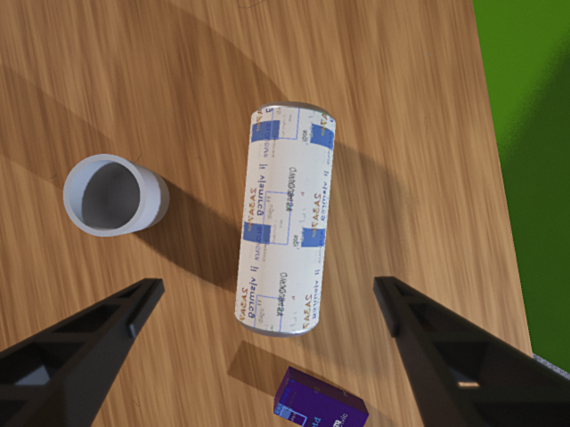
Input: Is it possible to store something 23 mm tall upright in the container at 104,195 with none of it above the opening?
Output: Yes
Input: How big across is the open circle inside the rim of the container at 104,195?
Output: About 42 mm
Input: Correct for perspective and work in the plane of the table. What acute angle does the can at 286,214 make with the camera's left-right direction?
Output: About 85°
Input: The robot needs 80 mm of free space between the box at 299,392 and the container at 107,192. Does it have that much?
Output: Yes
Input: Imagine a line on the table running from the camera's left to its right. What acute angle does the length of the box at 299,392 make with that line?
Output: About 25°
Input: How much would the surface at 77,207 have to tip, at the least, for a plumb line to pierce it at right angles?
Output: About 88°
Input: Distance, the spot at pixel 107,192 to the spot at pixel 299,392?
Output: About 191 mm
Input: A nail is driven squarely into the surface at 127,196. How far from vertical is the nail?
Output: About 0°
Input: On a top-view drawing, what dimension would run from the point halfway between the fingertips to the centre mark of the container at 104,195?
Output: About 104 mm
